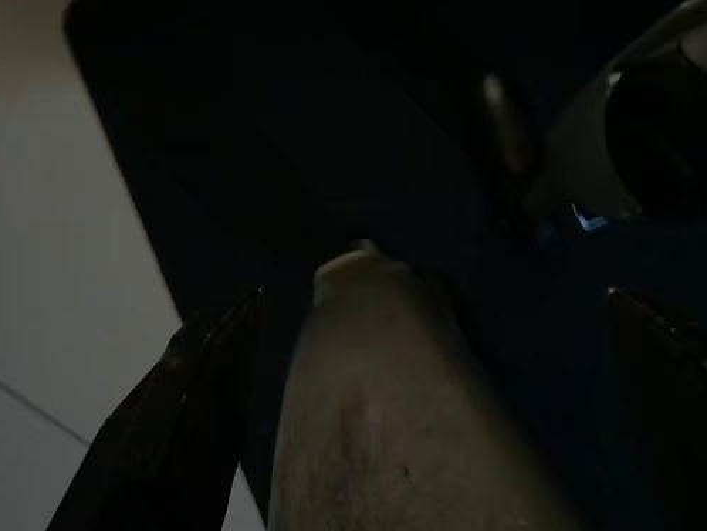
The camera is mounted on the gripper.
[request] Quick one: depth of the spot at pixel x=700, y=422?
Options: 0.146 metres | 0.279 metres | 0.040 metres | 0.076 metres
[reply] 0.076 metres
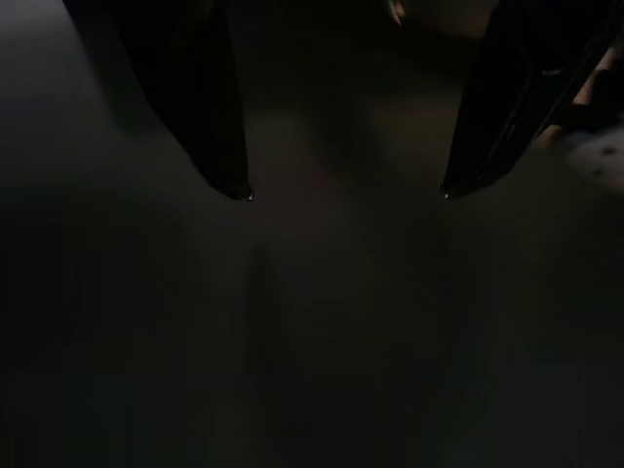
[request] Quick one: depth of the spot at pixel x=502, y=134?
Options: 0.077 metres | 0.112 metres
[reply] 0.077 metres
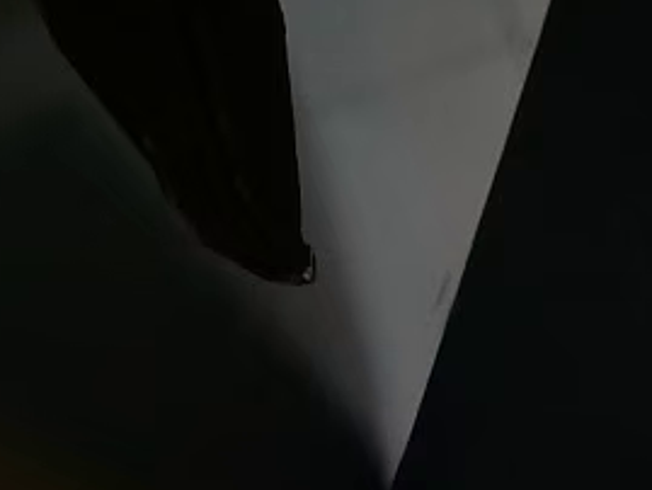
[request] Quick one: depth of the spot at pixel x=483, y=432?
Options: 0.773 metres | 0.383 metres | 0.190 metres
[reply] 0.773 metres
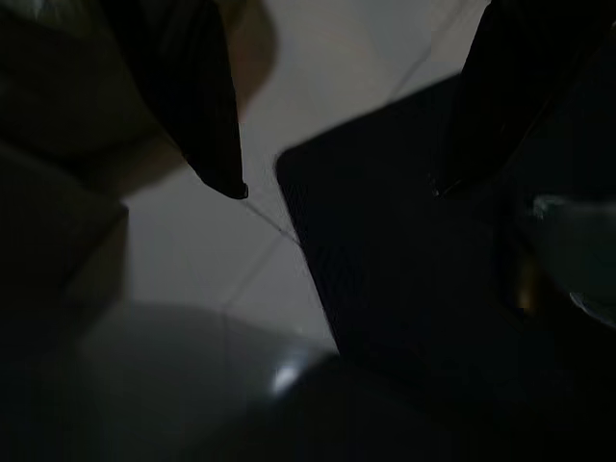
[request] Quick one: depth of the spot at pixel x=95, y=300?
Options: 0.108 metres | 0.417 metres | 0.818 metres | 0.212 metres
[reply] 0.818 metres
